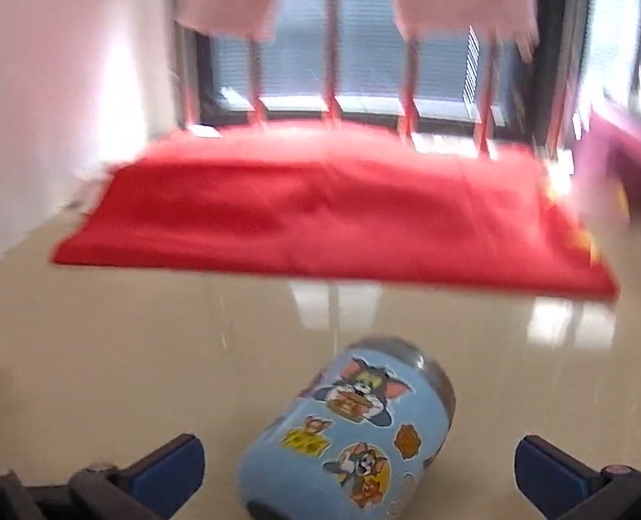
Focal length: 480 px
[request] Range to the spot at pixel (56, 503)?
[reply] 7.4 cm.
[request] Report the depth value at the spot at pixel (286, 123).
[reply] 85.7 cm.
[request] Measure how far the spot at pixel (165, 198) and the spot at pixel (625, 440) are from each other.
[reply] 57.4 cm.
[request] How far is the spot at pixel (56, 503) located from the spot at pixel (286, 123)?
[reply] 83.9 cm.
